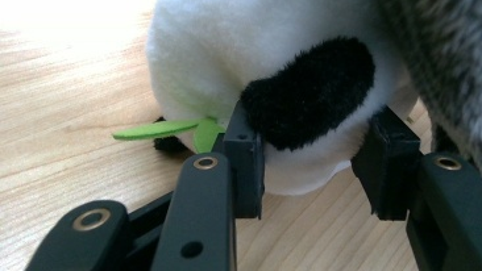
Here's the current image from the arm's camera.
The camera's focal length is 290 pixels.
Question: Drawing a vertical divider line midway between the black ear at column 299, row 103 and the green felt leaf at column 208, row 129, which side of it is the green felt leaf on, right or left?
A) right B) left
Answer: B

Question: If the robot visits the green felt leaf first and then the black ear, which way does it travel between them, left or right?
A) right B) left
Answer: A

